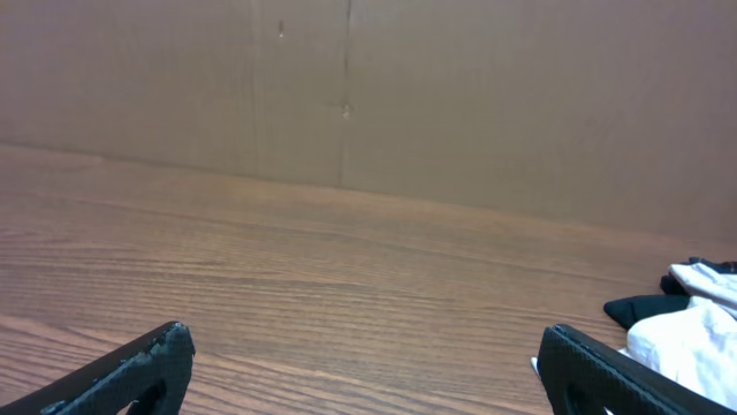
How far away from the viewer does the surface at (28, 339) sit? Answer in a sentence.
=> Seen from the camera, the surface at (28, 339) lies at a depth of 30.6 cm.
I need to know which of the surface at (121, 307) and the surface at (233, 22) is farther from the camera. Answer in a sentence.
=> Checking the surface at (121, 307) against the surface at (233, 22), the farther from the camera turns out to be the surface at (233, 22).
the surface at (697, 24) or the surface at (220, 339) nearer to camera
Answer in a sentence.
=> Measured from the camera, the closer of the surface at (697, 24) and the surface at (220, 339) is the surface at (220, 339).
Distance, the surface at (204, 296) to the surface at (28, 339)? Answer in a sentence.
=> distance from the surface at (204, 296) to the surface at (28, 339) is roughly 13.6 cm
